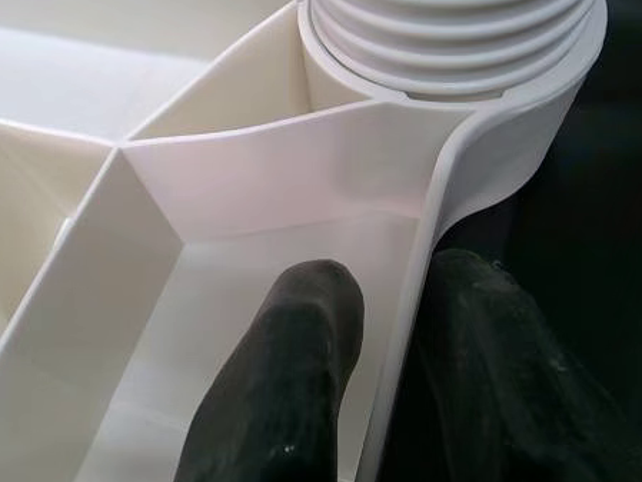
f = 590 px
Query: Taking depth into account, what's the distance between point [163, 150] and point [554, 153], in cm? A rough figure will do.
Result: ~9 cm.
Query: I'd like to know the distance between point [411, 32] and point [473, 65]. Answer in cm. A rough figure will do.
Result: ~1 cm.
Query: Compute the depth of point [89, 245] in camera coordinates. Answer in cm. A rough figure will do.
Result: ~12 cm.
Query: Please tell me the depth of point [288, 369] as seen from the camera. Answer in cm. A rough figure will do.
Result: ~6 cm.
